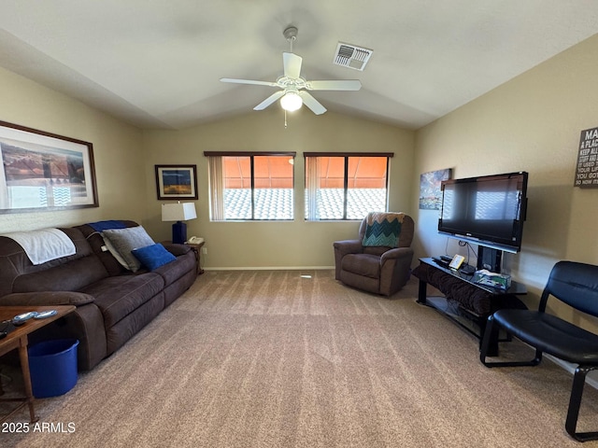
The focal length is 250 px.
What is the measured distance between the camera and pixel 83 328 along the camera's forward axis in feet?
6.08

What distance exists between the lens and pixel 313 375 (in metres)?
1.92

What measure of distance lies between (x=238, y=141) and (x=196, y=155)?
0.78 meters

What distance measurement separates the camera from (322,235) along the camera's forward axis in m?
4.66

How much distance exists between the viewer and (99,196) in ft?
11.3

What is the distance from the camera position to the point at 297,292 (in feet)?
11.7

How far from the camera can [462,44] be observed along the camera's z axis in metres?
2.15

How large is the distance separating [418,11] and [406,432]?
2845mm

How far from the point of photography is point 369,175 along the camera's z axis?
469 cm

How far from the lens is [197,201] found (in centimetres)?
456

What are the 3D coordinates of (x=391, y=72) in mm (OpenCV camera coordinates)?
(1027, -1677, 2803)

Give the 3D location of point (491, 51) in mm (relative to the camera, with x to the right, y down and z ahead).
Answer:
(1656, -1479, 2178)

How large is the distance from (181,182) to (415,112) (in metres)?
3.96

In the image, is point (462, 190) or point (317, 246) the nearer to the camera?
point (462, 190)

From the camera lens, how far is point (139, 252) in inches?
117

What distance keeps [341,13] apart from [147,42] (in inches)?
66.6

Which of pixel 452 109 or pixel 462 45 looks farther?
pixel 452 109

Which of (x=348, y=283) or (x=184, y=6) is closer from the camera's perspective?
(x=184, y=6)

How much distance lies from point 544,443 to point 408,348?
953 mm

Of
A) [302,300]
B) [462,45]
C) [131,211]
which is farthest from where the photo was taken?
[131,211]

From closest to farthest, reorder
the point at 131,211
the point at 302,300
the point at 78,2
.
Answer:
the point at 78,2, the point at 302,300, the point at 131,211

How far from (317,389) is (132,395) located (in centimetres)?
127

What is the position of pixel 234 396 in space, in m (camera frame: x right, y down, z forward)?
(-0.44, 1.17, 1.73)
